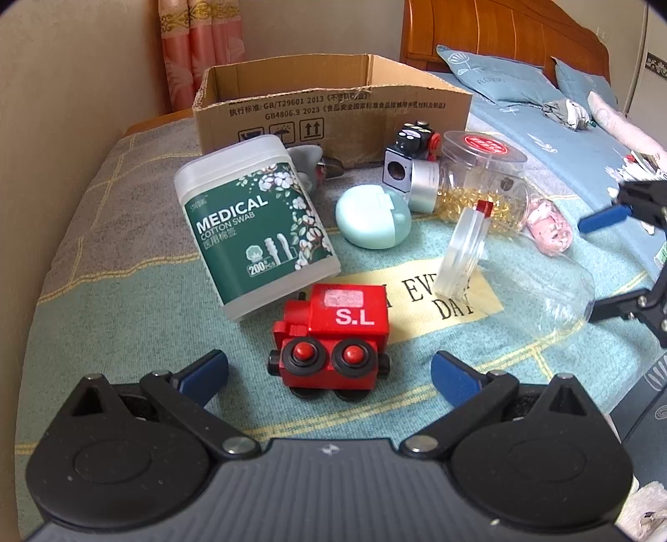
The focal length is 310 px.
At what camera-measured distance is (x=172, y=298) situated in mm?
174

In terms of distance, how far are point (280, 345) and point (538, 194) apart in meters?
0.299

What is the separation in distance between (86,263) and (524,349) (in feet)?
1.025

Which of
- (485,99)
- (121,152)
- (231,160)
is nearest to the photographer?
(231,160)

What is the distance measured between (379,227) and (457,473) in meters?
0.158

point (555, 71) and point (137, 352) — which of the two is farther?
point (555, 71)

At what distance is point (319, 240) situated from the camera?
0.145 meters

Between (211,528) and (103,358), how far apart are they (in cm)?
15.8

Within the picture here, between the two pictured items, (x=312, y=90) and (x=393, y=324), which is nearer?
(x=393, y=324)

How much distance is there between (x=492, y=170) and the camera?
22.0 cm

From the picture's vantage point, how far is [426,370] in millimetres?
147

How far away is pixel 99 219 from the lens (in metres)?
0.225

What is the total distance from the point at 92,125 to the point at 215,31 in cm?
47.7

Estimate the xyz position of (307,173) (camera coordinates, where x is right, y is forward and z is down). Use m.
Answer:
(-0.014, 0.195, -0.070)

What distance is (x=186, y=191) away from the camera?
0.451ft

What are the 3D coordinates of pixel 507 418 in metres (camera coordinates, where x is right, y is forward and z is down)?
(0.059, 0.083, 0.046)

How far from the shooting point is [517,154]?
230mm

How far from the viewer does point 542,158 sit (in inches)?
23.68

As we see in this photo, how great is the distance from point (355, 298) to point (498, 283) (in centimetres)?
10.8

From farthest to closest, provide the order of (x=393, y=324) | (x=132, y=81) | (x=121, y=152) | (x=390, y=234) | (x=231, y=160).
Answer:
1. (x=132, y=81)
2. (x=121, y=152)
3. (x=390, y=234)
4. (x=393, y=324)
5. (x=231, y=160)

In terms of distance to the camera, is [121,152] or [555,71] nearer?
[121,152]

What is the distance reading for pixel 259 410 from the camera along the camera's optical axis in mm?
133

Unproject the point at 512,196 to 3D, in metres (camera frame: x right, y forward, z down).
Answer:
(0.142, 0.206, -0.065)
